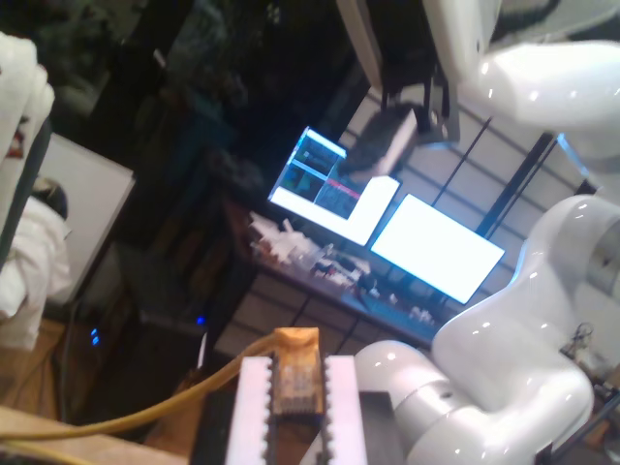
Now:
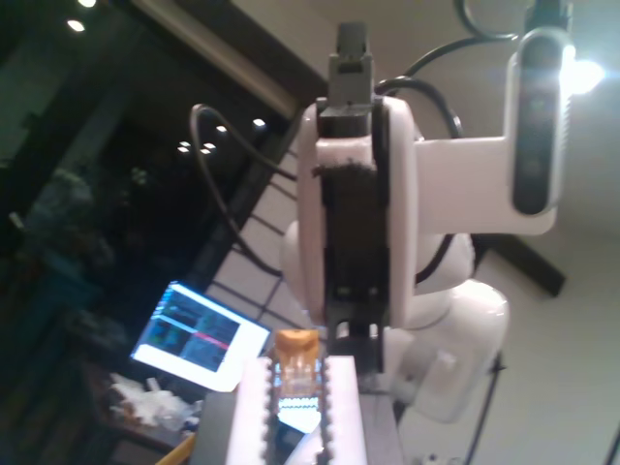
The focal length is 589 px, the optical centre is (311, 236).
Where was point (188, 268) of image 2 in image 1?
[321, 115]
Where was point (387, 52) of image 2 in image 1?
out of view
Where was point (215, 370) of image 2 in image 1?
[346, 217]
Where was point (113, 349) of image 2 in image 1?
[252, 191]
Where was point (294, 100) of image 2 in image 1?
out of view
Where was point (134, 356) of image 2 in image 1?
[271, 198]
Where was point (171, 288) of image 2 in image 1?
[305, 134]
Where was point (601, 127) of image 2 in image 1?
out of view
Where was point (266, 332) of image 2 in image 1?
[397, 184]
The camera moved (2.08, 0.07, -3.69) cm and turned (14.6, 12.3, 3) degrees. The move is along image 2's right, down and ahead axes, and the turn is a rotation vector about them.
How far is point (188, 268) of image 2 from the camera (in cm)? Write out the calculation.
In image 1: (321, 115)
Lens distortion: small
Without the rotation = (321, 115) rotated by (-14.6, -12.3, -3) degrees = (191, 269)
Disparity in x = 191 − 188 = 3 px, too small to triangulate
Depth ≈ 307.0 cm
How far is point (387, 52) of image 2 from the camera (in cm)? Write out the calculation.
In image 1: out of view, so can't triangulate
Depth ≈ 279.9 cm
